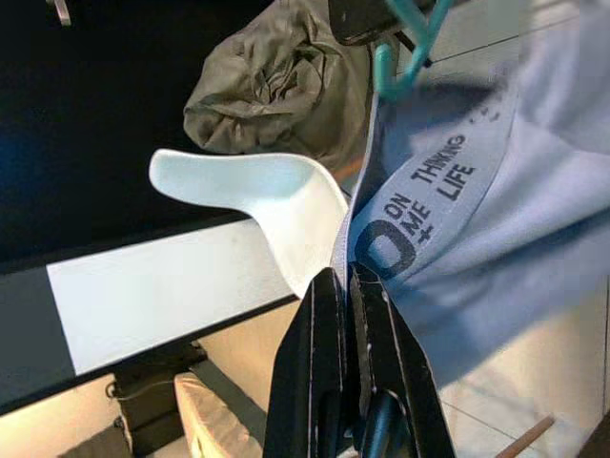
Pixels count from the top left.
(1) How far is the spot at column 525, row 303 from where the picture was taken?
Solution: About 0.125 meters from the camera.
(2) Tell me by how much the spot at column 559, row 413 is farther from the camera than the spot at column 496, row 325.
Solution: The spot at column 559, row 413 is 0.843 meters farther back.
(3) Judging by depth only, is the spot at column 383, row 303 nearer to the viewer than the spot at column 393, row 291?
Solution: Yes.
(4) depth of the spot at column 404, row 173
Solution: Roughly 0.139 meters from the viewpoint.
